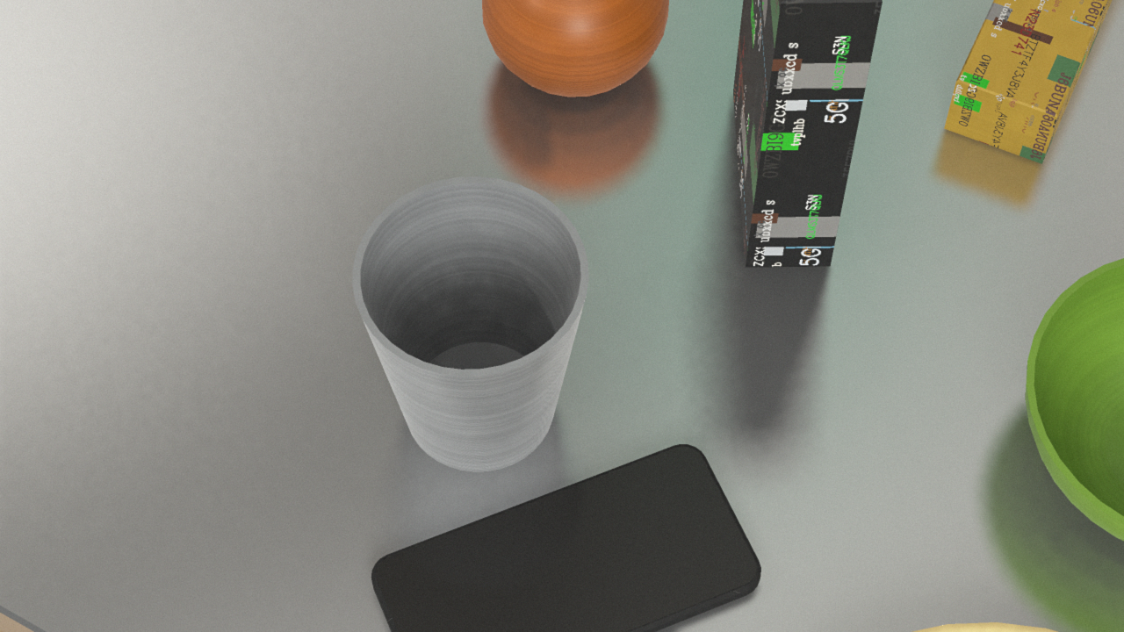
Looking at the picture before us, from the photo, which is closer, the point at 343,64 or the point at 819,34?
the point at 819,34

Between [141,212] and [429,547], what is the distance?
0.700ft

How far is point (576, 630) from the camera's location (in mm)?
843

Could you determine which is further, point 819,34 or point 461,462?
point 461,462

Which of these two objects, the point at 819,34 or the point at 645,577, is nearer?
the point at 819,34

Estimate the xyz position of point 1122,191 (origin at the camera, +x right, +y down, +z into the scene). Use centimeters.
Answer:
(25.0, -5.5, 96.1)

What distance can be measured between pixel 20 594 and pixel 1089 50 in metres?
0.528

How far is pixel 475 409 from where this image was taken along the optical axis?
0.824 m

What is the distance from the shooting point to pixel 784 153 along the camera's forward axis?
2.842 ft

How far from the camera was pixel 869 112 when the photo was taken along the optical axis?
984mm

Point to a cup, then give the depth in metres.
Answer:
[471, 311], 0.900 metres

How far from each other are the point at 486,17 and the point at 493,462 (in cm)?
20.6

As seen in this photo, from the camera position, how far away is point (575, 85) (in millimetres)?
951

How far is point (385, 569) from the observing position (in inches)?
33.74

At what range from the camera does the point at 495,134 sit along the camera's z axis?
0.977 m

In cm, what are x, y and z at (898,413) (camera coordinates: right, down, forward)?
(14.1, 4.1, 90.3)

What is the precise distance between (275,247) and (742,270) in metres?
0.205

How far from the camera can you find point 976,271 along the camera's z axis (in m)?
0.939
